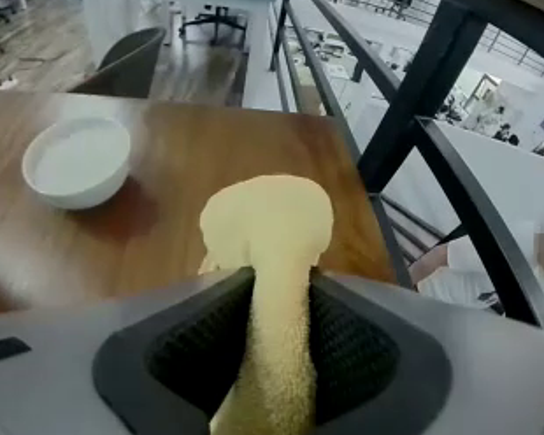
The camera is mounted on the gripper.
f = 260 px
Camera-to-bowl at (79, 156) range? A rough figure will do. Approximately 22 centimetres.
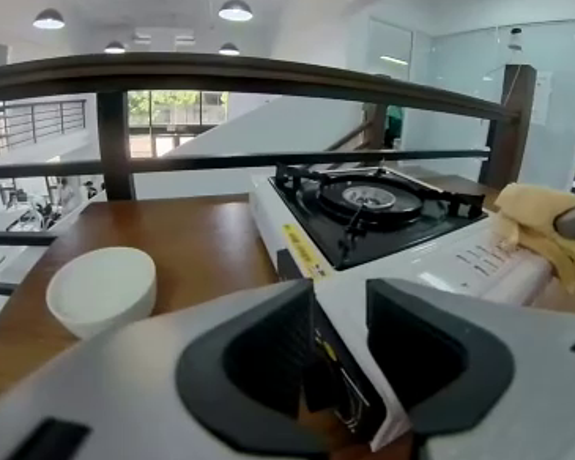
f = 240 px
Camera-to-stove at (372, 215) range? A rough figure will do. Approximately 23 centimetres.
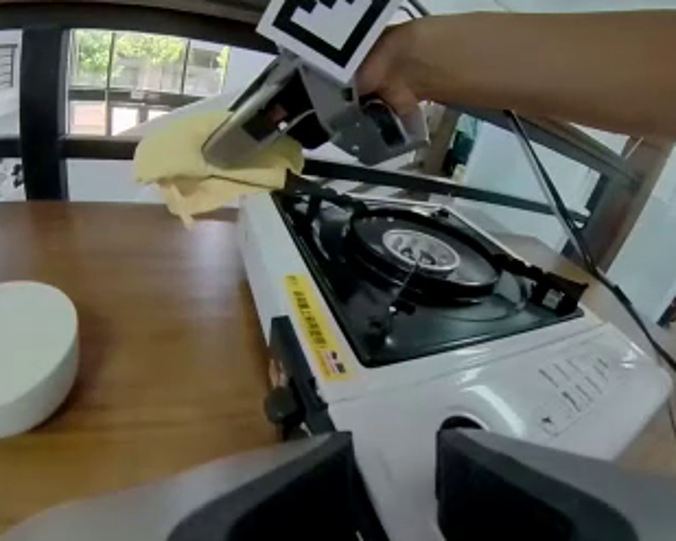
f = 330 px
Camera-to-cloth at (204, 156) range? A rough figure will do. Approximately 26 centimetres.
